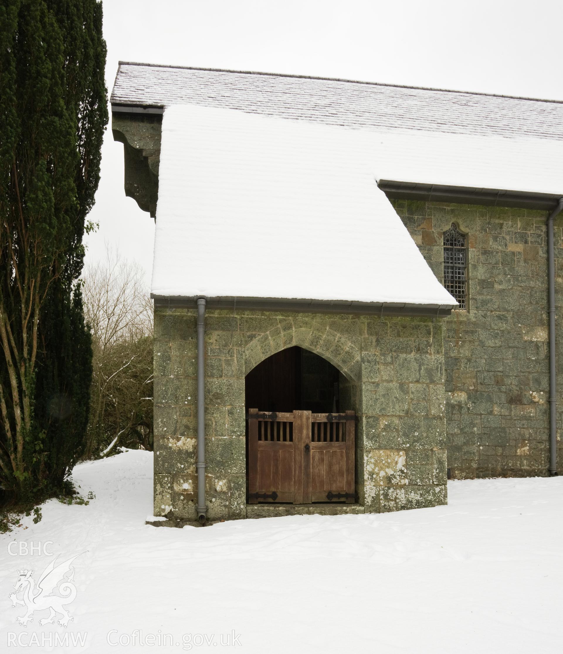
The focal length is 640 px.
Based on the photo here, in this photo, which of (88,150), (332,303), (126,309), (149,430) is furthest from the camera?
(126,309)

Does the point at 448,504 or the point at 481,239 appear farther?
the point at 481,239

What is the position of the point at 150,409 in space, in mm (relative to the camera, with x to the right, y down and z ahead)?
(-3509, 2220, 17094)

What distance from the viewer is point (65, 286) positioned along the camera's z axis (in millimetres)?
8867

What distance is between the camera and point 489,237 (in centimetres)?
1008

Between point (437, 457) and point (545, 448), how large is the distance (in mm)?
3130

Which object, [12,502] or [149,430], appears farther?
[149,430]

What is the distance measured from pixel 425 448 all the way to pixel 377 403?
80cm

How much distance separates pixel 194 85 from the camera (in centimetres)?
1227

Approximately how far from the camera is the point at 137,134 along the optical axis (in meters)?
10.6

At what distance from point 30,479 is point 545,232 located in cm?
841

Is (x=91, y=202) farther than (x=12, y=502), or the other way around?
(x=91, y=202)

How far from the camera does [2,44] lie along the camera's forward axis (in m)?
7.21

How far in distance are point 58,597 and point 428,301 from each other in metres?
4.93

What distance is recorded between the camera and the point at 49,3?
8523 millimetres

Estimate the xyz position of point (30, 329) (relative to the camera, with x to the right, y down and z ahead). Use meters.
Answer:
(-3.16, 0.03, 8.02)

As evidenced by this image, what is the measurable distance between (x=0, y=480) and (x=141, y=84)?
7.56m

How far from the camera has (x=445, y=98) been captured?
46.5 ft

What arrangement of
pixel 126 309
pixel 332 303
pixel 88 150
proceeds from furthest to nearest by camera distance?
pixel 126 309 → pixel 88 150 → pixel 332 303

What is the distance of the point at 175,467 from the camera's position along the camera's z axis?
23.3 ft

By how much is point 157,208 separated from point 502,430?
6.07m

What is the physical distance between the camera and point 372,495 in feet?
24.6

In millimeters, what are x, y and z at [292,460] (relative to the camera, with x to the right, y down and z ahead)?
(130, 1575, 7520)
